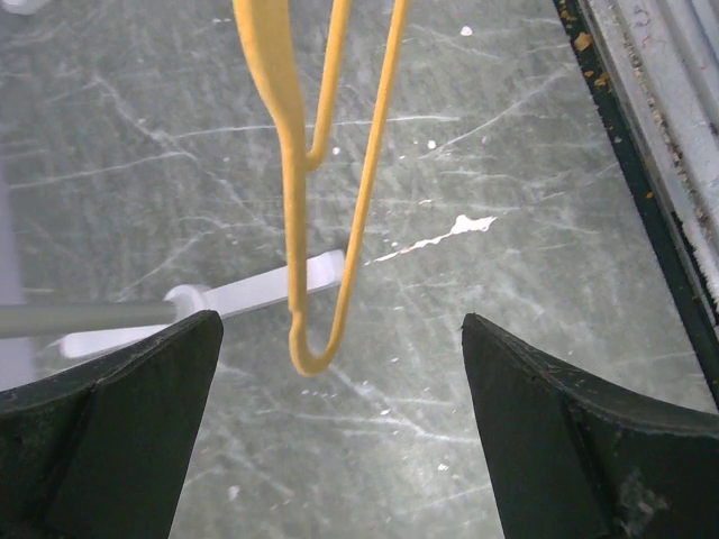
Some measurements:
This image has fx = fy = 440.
Input: Estimate, in the real 3D scene, the distance from the spot at (520, 143) to the spot at (592, 400). (in centimetres) Answer in JSON.
Output: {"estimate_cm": 33.8}
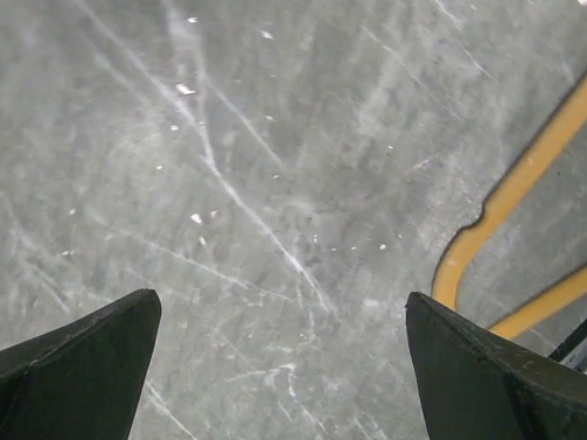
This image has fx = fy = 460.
Input: Estimate, in the real 3D scene, the distance from the spot at (498, 413) to the spot at (49, 208). (in centimetres) Answer in JSON.
Output: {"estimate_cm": 25.4}
